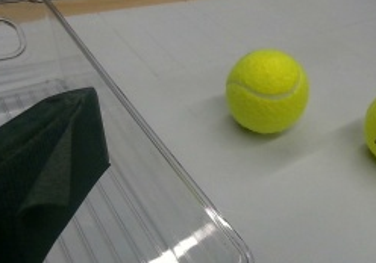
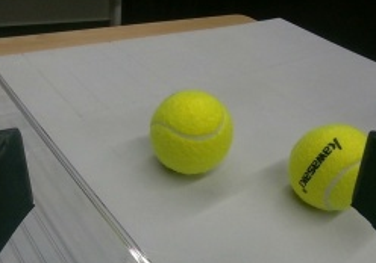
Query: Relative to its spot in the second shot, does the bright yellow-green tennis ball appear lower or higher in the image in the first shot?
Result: Higher
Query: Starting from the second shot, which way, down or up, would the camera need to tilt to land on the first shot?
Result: Down
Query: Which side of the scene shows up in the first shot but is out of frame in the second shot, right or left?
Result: Left
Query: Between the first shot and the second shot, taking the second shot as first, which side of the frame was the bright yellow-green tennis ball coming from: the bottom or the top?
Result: The bottom
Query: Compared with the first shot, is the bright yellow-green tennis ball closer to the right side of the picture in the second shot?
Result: No
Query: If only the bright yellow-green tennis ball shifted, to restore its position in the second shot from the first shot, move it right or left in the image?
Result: Left
